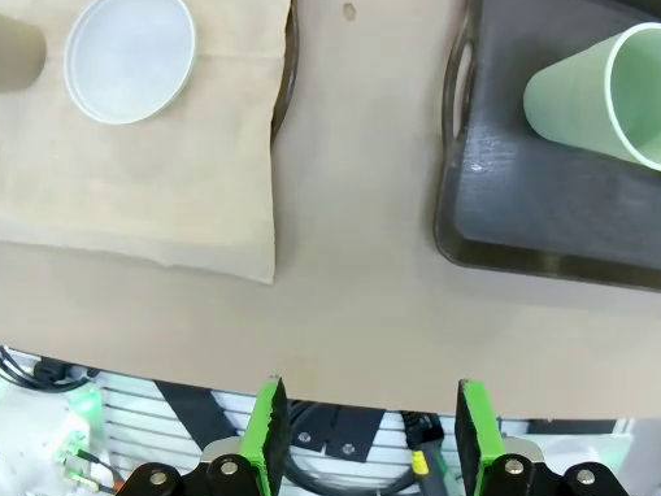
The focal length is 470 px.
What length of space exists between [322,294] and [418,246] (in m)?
0.093

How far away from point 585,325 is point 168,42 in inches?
17.65

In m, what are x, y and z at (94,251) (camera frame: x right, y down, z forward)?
(-0.232, 0.000, 0.427)

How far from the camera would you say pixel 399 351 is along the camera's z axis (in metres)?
0.419

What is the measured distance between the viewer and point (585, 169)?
36.1 centimetres

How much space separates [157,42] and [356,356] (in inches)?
13.03

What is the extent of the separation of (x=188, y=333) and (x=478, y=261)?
27.5cm

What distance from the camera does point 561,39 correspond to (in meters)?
0.341

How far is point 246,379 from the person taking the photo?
443mm

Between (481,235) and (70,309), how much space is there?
414 millimetres

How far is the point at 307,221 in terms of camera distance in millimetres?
397

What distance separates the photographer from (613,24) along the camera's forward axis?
0.328 metres

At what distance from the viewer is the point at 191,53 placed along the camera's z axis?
341 mm

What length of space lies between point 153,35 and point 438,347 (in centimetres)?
37.4

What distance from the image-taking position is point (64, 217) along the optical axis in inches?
16.17

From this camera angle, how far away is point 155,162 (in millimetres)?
390

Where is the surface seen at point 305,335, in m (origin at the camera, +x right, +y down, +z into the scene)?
(-0.023, 0.079, 0.425)

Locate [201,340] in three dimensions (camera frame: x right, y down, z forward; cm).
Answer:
(-12.4, 8.8, 43.9)
